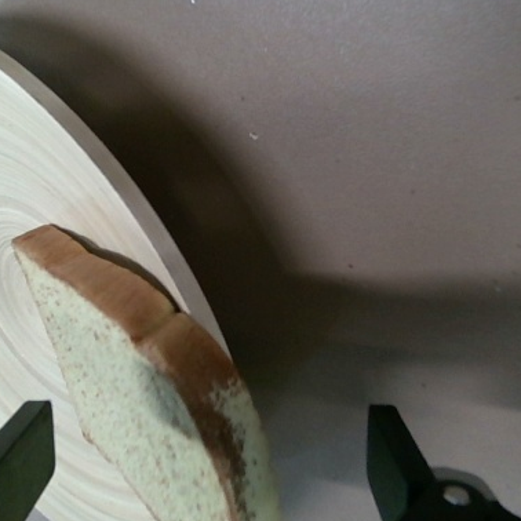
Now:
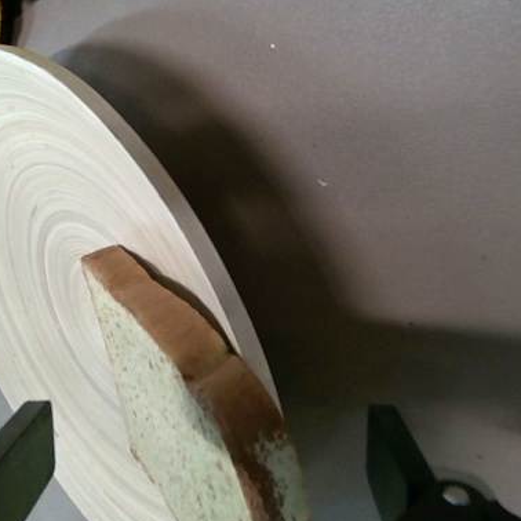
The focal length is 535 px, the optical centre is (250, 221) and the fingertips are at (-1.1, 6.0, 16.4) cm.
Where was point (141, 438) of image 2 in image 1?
[93, 419]
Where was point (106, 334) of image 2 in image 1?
[46, 316]
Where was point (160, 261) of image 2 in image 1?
[96, 234]
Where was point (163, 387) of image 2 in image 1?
[111, 356]
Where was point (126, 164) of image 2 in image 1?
[51, 132]
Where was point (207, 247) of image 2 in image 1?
[144, 206]
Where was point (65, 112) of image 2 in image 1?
out of view
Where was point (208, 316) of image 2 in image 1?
[151, 279]
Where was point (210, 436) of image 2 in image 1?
[164, 393]
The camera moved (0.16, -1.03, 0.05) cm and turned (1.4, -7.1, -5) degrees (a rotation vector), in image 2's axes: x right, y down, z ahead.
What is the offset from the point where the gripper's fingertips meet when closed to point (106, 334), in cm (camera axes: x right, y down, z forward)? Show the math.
Same point in image 1: (46, 316)
Lens distortion: small
With the camera's turn undone = (46, 316) rotated by (-1.4, 7.1, 5) degrees = (110, 311)
Shift in y = 311 - 334 = -23 px
Pixels from centre = 311 - 221 = 90 px
Depth = (focal length * move down - pixels from centre * move ahead) / shift = (535 * (-1.03) - 90 * 0.05) / (-23) = (-551.05 - 4.5) / (-23) = -555.55 / (-23) = 24.2 cm
Right of the camera = (x - centre x) * depth / focal length = (106 - 250) * 24.2 / 535 = -6.5 cm
Down from the camera = (y - centre y) * depth / focal length = (334 - 221) * 24.2 / 535 = 5.1 cm
Offset = (right, down, depth) - fingertips = (-6.5, 5.1, 24.2) - (-1.1, 6.0, 16.4) = (-5.4, -0.9, 7.8) cm
Would the fingertips close on that exact spot? no
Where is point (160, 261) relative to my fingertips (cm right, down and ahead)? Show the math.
Same point in image 1: (96, 234)
Lens distortion: small
With the camera's turn undone = (96, 234) rotated by (-1.4, 7.1, 5) degrees = (164, 236)
Shift in y = 236 - 261 = -25 px
Pixels from centre = 236 - 221 = 15 px
Depth = (focal length * move down - pixels from centre * move ahead) / shift = (535 * (-1.03) - 15 * 0.05) / (-25) = (-551.05 - 0.75) / (-25) = -551.8 / (-25) = 22.1 cm
Right of the camera = (x - centre x) * depth / focal length = (160 - 250) * 22.1 / 535 = -3.7 cm
Down from the camera = (y - centre y) * depth / focal length = (261 - 221) * 22.1 / 535 = 1.7 cm
Offset = (right, down, depth) - fingertips = (-3.7, 1.7, 22.1) - (-1.1, 6.0, 16.4) = (-2.6, -4.3, 5.7) cm
Would the fingertips close on that exact spot? no
